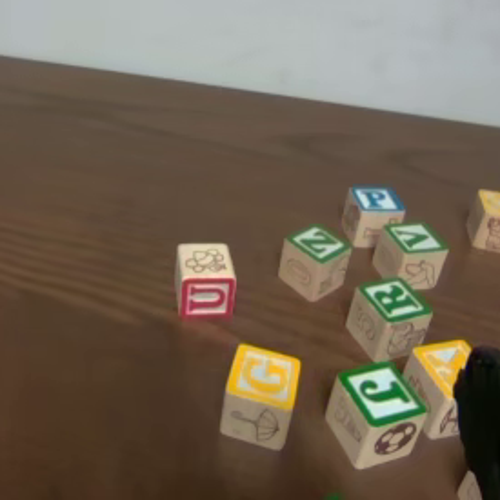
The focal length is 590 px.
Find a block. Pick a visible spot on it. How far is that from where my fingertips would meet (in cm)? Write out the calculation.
Where the fingertips would meet: at (161, 382), depth ≈ 9.5 cm
Block: at (266, 371), depth ≈ 26.8 cm
Forward = object depth - fingertip depth = 26.8 - 9.5 = 17.3 cm
Right of the fingertips ≈ 4.6 cm
Down from the fingertips ≈ 5.7 cm
Total distance = √(forward² + right² + down²) = √(17.3² + 4.6² + 5.7²) = 18.8 cm
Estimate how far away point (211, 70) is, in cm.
62.7
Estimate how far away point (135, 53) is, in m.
0.640
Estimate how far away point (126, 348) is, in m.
0.317
